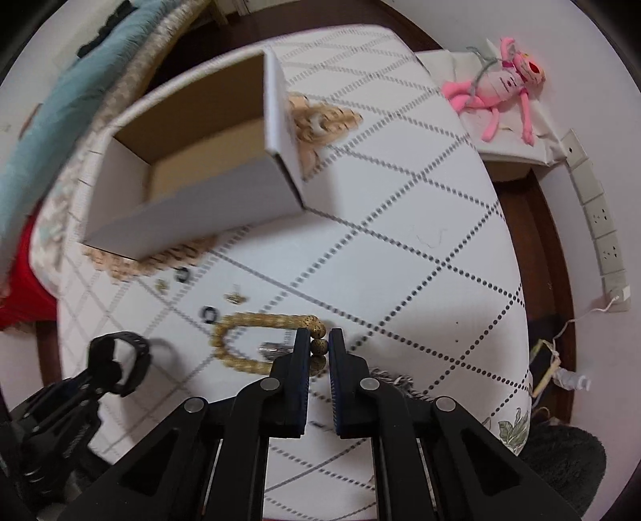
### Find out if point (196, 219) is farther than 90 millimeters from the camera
Yes

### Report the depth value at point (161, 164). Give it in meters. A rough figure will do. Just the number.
0.21

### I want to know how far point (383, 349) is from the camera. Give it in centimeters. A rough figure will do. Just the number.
15

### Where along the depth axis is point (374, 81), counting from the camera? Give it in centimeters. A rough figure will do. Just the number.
19

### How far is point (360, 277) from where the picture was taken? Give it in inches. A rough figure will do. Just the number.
6

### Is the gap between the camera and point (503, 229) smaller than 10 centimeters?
No

